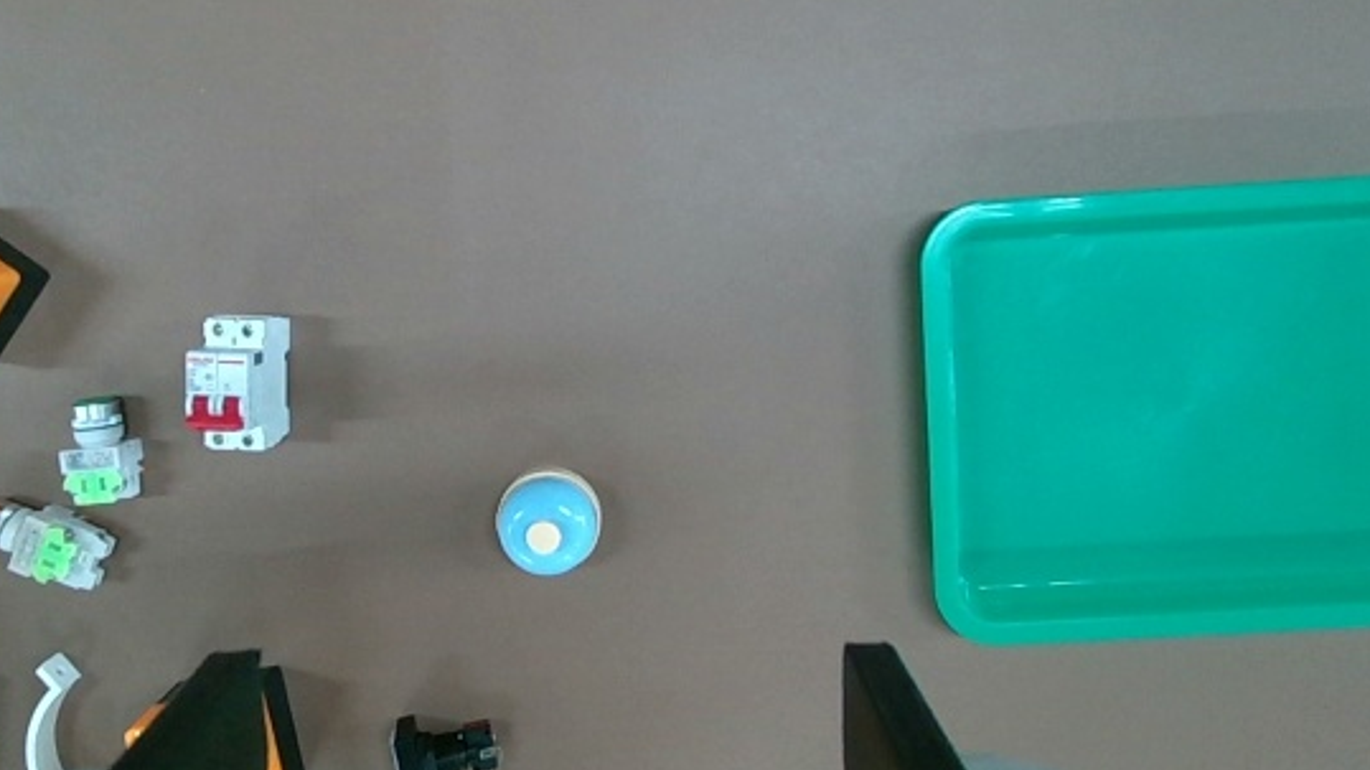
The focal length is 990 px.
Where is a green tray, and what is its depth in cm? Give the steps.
Position in the image: (1175, 377)
Opposite edges: (1170, 192), (1191, 631)
Apparent size = √((1191 - 1170)² + (631 - 192)²) = 440 px
Real size ≈ 26.3 cm
Distance = focal length · real size / apparent size = 990 · 26.3 / 440 = 59.2 cm
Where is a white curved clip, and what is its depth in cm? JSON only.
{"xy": [57, 672], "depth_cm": 62.3}
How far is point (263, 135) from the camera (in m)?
0.600
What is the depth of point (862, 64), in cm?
58.6
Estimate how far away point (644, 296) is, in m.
0.601
